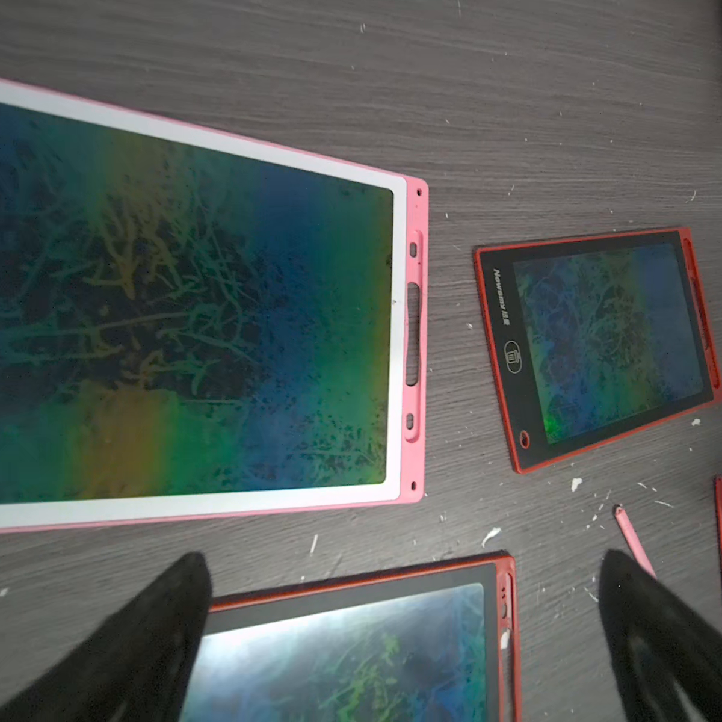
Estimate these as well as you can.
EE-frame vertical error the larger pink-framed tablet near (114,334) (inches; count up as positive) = 0.3
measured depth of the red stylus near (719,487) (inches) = 13.1
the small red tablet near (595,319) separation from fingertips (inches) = 10.6
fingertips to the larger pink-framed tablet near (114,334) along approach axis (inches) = 4.5
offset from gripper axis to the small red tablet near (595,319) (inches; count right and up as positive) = (6.1, -1.1)
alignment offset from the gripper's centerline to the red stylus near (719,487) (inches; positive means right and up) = (10.7, -6.1)
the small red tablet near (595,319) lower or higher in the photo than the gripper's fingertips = higher
